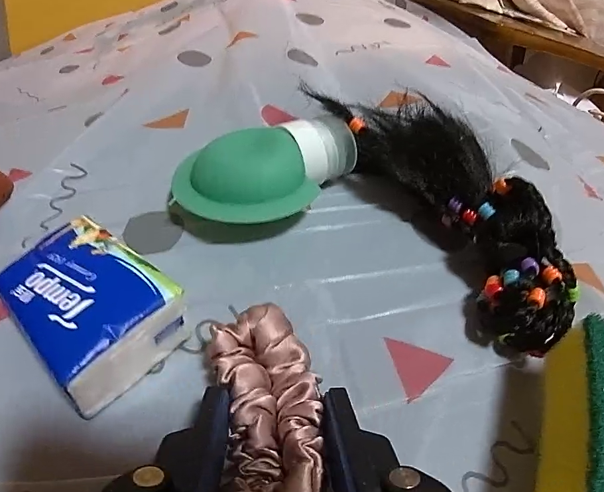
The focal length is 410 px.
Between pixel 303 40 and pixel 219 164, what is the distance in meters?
0.226

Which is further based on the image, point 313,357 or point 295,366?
point 313,357

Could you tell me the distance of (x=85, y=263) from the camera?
135 millimetres

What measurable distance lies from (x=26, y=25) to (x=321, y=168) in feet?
2.763

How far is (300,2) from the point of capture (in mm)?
416

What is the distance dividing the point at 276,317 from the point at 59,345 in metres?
0.071

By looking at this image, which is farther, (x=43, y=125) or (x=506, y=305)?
(x=43, y=125)

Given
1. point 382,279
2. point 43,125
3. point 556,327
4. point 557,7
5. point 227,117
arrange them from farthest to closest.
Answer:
1. point 557,7
2. point 43,125
3. point 227,117
4. point 382,279
5. point 556,327

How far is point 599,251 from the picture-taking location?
186 mm

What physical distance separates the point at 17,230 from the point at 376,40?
0.352 m

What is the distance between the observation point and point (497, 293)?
144 millimetres

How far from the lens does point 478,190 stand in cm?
17.4

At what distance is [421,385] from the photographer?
13.2 centimetres

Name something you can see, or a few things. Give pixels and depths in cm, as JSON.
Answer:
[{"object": "green silicone cap", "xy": [244, 177], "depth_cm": 17.9}, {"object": "blue tissue pack", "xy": [89, 307], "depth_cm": 12.0}, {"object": "pink satin scrunchie", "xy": [265, 430], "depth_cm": 10.0}, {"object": "beaded black hairpiece", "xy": [475, 202], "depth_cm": 17.2}]

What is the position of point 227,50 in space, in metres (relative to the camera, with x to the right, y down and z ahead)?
(-0.064, -0.177, 0.334)

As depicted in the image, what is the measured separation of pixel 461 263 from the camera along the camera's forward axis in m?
0.179

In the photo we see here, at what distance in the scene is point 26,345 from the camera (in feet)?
0.441

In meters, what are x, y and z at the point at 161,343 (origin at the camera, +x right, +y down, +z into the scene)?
(-0.048, 0.033, 0.131)
